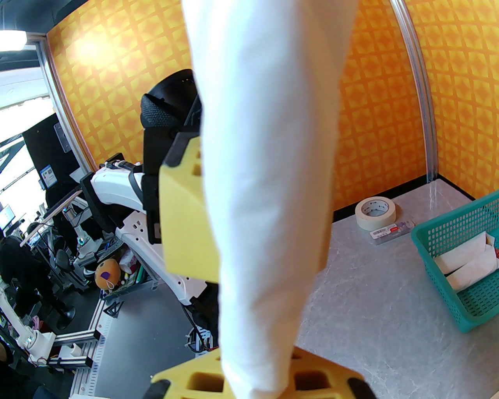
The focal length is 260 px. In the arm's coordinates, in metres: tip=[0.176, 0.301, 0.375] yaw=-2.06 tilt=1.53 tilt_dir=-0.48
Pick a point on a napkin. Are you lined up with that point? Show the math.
Napkin: pixel (268, 175)
Going straight down, the gripper lands at: (259, 345)
Gap right in the image ≈ 0.023 m
Gap up in the image ≈ -0.023 m (as if seen from straight overhead; perspective puts the point's pixel above the landing spot)
Image right, in the arm's axes = (cos(yaw), sin(yaw)) = (cos(-2.06), sin(-2.06)) = (-0.470, -0.883)
Image up, in the arm's axes = (-sin(yaw), cos(yaw)) = (0.883, -0.470)
Move = gap right · image right + gap up · image up = 0.023 · (-0.470, -0.883) + (-0.023) · (0.883, -0.470) = (-0.031, -0.009) m
New position = tip + move = (0.176, 0.301) + (-0.031, -0.009) = (0.145, 0.292) m
Distance to move = √((-0.031)² + (-0.009)²) = 0.032 m
Lined up (within 0.02 m)? 0.032 ≥ 0.02, so no
